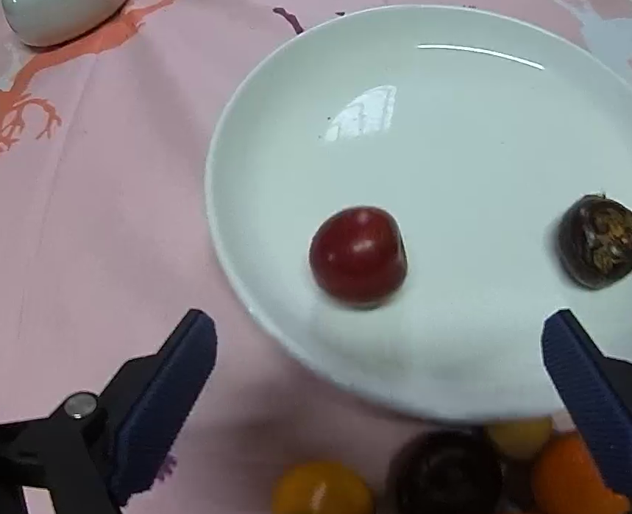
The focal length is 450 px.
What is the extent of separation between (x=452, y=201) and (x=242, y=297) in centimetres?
11.7

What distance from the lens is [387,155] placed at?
23.8 cm

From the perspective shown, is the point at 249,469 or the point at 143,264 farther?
the point at 143,264

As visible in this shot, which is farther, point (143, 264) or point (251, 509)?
point (143, 264)

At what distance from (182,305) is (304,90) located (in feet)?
0.45

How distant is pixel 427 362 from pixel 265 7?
29.3cm

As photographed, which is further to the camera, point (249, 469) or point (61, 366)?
point (61, 366)

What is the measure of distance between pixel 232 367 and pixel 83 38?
32.5 centimetres

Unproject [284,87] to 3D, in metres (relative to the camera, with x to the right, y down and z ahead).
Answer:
(-0.020, -0.095, 0.244)

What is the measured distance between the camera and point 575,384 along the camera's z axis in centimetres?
8.7

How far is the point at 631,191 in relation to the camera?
8.24 inches

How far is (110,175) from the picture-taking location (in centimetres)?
25.1

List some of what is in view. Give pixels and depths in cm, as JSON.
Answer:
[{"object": "red fruit", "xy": [357, 257], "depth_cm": 17.5}, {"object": "white plate", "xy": [451, 105], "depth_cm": 25.3}, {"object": "dark fruit", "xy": [600, 241], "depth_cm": 17.4}]

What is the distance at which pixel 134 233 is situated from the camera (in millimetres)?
231

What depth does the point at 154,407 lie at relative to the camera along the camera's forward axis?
0.08m

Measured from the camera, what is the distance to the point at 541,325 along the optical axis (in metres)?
0.19

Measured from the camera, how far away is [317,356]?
0.16m

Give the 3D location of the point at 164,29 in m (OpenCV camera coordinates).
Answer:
(-0.129, -0.177, 0.318)
